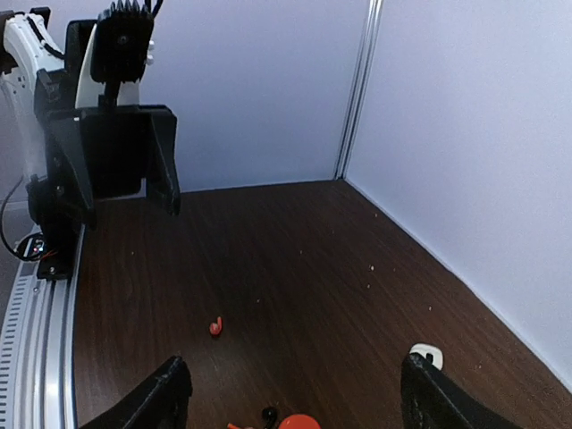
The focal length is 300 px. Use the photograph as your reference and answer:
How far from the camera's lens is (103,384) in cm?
28.3

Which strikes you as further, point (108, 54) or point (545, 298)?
point (545, 298)

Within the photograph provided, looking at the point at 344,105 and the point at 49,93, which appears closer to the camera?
the point at 49,93

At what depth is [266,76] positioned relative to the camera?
701 millimetres

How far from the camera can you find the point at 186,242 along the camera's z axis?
1.794 ft

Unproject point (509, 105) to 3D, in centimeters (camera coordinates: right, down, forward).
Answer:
(42.2, -20.7, 45.2)

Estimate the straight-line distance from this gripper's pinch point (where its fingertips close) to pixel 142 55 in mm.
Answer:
199

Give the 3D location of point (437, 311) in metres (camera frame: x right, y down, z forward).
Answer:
(0.265, 0.178, 0.484)

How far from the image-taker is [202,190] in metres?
0.723

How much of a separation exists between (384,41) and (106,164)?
784 millimetres

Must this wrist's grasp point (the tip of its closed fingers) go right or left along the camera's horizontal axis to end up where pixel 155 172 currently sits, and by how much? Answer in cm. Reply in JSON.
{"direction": "left", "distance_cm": 9.6}

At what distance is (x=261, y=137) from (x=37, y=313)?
2.144ft

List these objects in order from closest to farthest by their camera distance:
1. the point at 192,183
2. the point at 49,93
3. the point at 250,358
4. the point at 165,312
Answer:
1. the point at 49,93
2. the point at 250,358
3. the point at 165,312
4. the point at 192,183

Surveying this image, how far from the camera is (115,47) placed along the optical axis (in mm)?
149

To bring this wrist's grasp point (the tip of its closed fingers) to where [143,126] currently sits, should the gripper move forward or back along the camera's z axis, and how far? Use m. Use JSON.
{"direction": "forward", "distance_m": 0.104}

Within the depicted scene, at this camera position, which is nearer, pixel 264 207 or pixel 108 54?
pixel 108 54

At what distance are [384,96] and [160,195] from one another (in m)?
0.727

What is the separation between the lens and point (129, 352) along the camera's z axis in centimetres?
33.2

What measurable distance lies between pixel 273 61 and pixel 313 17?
15.8cm

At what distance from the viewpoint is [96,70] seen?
0.516 ft

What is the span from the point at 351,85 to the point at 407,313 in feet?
2.109

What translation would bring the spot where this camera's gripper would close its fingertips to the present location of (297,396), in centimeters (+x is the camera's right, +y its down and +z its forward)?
(0.7, 17.3, 23.6)

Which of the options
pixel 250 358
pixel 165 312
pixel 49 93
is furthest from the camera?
pixel 165 312

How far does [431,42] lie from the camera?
1.922 ft

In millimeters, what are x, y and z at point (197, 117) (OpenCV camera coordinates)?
(-223, -227, 680)

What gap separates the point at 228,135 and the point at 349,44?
42.1 cm

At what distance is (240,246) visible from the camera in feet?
1.856
